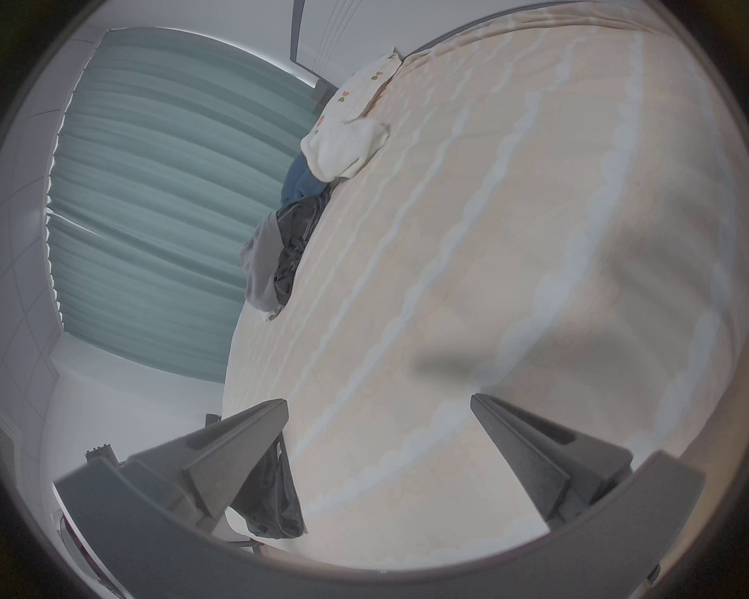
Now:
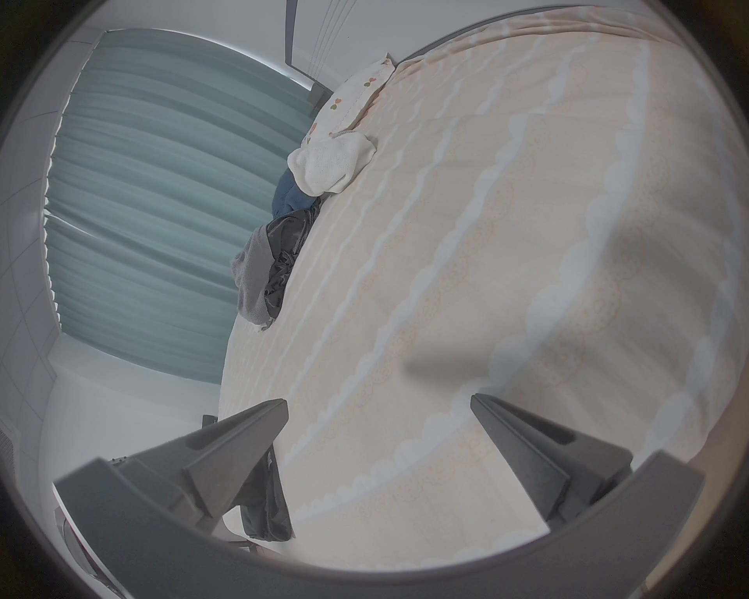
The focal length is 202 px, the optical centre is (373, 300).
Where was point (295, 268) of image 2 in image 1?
[306, 253]
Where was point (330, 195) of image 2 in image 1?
[342, 181]
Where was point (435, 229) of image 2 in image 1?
[462, 191]
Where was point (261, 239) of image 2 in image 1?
[271, 225]
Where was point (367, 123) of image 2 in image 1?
[377, 113]
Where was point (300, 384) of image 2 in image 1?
[315, 365]
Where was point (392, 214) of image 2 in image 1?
[413, 185]
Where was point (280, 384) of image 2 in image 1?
[291, 369]
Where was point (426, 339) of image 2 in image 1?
[464, 292]
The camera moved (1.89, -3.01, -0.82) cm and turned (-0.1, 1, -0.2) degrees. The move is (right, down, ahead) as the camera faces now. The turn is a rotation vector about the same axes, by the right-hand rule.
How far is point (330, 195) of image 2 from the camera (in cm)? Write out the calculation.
Same point in image 1: (342, 181)
Lens distortion: too large to triangulate
Depth by eye ≈ 40.7 cm
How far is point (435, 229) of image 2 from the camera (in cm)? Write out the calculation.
Same point in image 1: (462, 191)
Lens distortion: too large to triangulate
Depth by eye ≈ 14.7 cm
